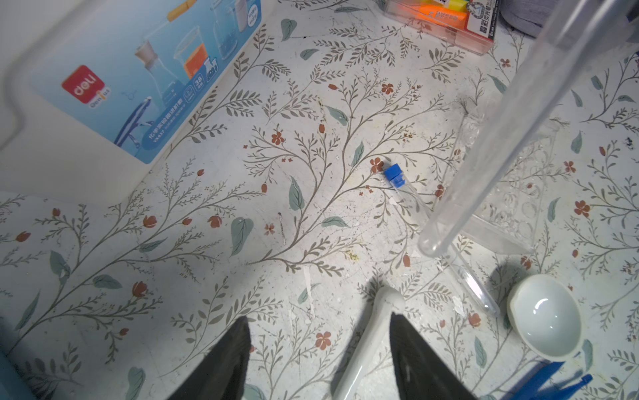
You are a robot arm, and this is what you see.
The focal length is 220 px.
(1) Would a small move of the gripper to the camera's left take it farther from the white pestle at 389,299? Answer in JSON.
Solution: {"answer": "yes"}
(2) Turning the photo 90 degrees so its right edge becomes the bottom, would the white pestle at 389,299 be below or above the gripper? Answer in JSON.
Solution: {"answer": "below"}
